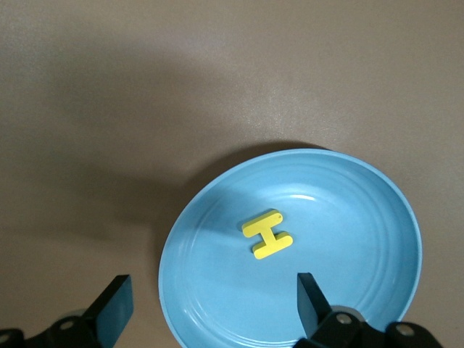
finger alignment to the blue plate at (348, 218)	10.1 centimetres right, 1.9 centimetres up
camera range to the blue plate	21.9 centimetres
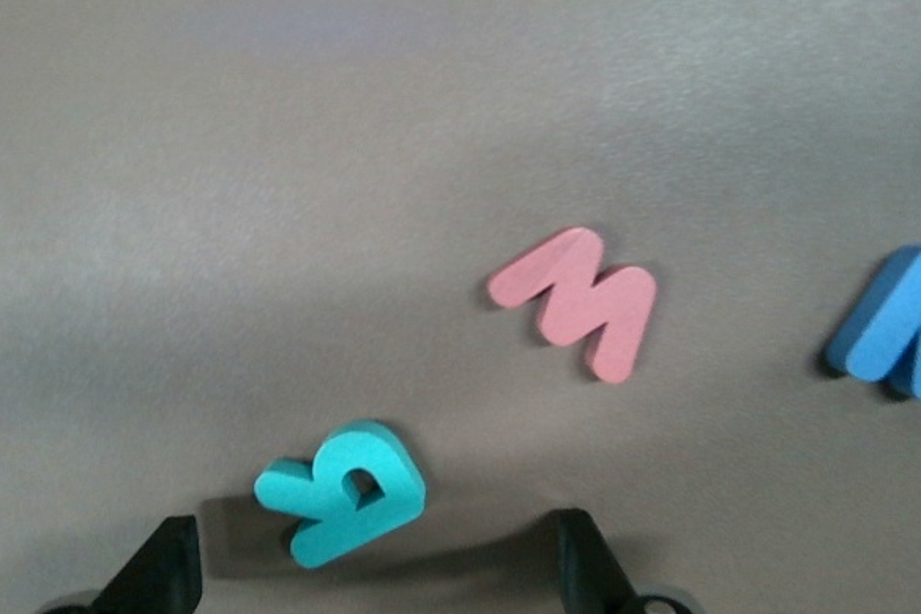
finger alignment to the blue letter at (883, 322)	10.7 centimetres right, 5.9 centimetres up
camera range to the blue letter at (883, 322)	12.6 centimetres
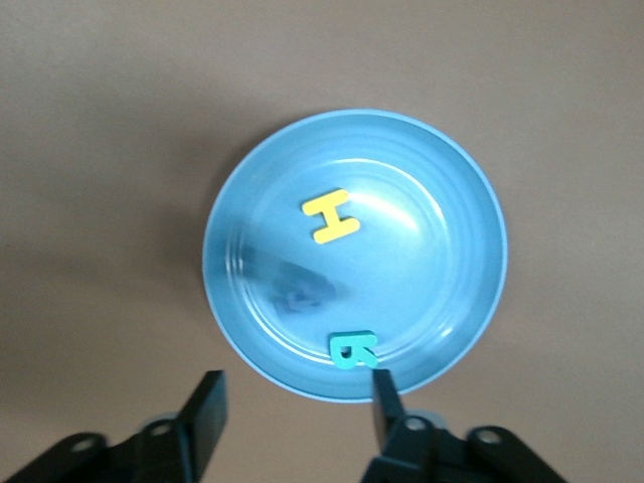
finger alignment to the blue plate at (443, 242)	9.4 centimetres right, 4.8 centimetres up
camera range to the blue plate at (443, 242)	27.0 centimetres
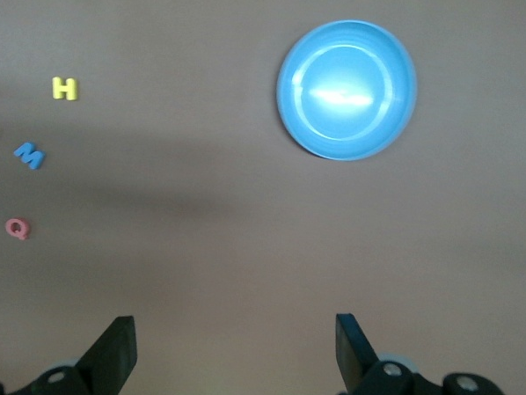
finger alignment to the blue plate at (347, 88)	14.7 centimetres right, 17.8 centimetres up
camera range to the blue plate at (347, 88)	51.0 centimetres
